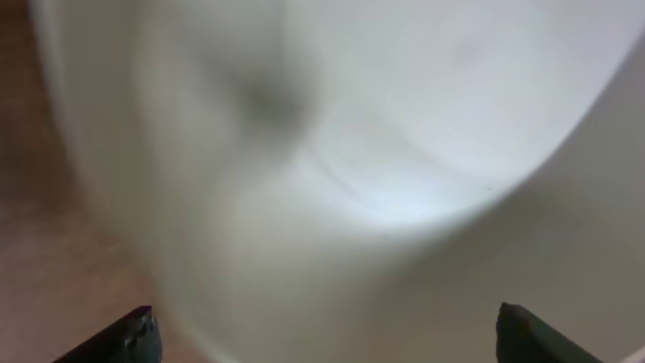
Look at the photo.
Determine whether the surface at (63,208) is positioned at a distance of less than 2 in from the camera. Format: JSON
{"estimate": false}
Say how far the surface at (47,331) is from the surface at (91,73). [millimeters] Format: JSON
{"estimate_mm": 75}
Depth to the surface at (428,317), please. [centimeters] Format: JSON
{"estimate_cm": 14}
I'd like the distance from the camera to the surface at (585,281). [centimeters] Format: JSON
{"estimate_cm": 15}
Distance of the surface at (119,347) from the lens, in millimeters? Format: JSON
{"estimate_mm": 79}
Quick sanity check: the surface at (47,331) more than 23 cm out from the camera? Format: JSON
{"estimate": false}
